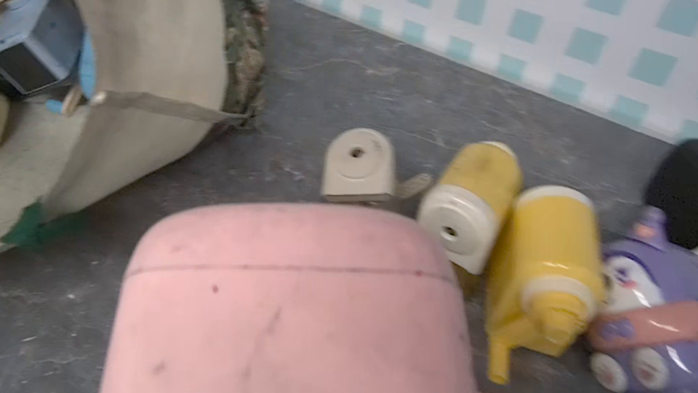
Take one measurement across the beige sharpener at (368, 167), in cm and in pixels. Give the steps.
True size: about 5.0 cm
Edge pixels: (322, 162), (395, 170)
Size in the image = sqrt((395 - 322)^2 + (170 - 162)^2) = 73 px
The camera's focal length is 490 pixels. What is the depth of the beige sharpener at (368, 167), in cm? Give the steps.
Distance from the camera = focal length * true size / size in the image = 490 * 5.0 / 73 = 33.6 cm
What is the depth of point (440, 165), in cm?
43.8
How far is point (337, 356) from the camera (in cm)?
6.9
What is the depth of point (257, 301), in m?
0.072
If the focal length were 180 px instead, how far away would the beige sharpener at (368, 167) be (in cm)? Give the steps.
Distance from the camera = focal length * true size / size in the image = 180 * 5.0 / 73 = 12.3 cm
